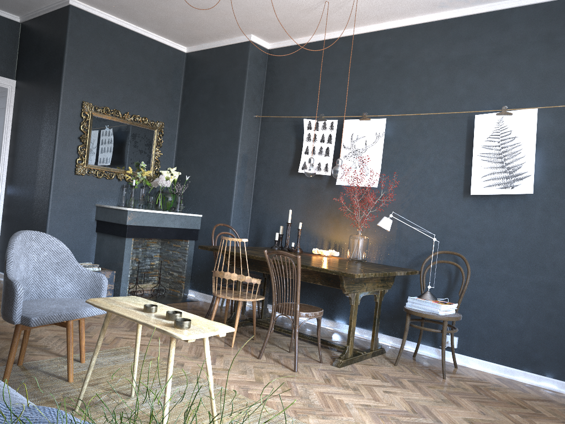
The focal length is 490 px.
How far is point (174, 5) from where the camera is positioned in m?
4.81

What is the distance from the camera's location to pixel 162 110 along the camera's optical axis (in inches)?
232

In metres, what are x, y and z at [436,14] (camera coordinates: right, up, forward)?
(1.37, 1.83, 4.35)

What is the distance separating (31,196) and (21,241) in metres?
2.65

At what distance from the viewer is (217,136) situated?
564cm

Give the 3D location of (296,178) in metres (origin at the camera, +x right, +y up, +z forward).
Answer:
(0.15, 0.44, 5.27)

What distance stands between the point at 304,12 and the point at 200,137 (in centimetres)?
194

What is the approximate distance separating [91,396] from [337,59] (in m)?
3.88

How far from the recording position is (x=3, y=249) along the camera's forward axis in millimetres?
5558

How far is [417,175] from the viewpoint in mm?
4405

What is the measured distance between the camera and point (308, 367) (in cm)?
352

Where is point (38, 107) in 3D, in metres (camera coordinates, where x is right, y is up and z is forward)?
(-2.60, 1.20, 5.22)

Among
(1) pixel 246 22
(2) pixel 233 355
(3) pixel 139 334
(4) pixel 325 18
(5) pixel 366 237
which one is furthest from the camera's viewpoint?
(1) pixel 246 22

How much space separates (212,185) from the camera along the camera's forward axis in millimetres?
5647

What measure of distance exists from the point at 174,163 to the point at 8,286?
3.69 metres

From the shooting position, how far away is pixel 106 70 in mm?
5298

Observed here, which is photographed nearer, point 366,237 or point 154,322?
point 154,322

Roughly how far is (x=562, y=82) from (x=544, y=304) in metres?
1.69

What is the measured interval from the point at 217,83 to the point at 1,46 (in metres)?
2.43

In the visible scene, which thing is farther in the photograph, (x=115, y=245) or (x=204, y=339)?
(x=115, y=245)

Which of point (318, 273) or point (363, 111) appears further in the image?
point (363, 111)

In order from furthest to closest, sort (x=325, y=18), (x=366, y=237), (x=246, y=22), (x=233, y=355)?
(x=246, y=22)
(x=325, y=18)
(x=366, y=237)
(x=233, y=355)

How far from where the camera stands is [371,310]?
4.61 metres
